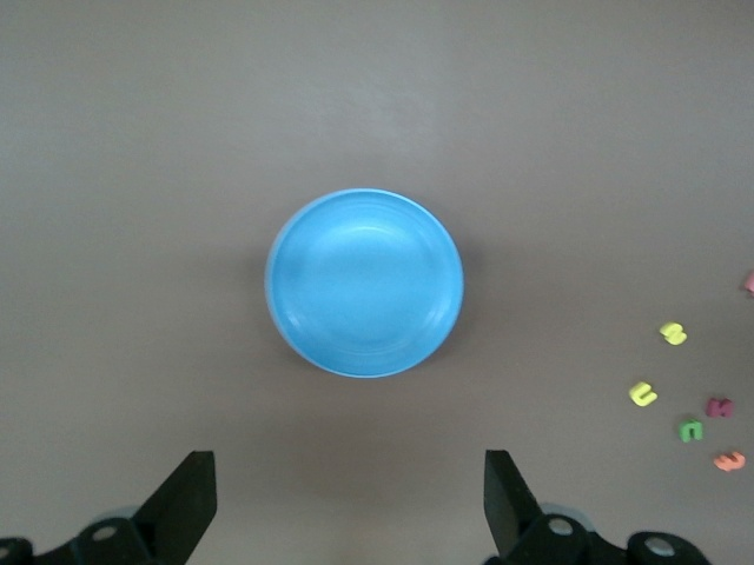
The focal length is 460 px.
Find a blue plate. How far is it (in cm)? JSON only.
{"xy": [365, 276], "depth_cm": 48.2}
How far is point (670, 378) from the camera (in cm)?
52.4
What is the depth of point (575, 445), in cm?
54.1
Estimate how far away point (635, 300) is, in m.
0.500
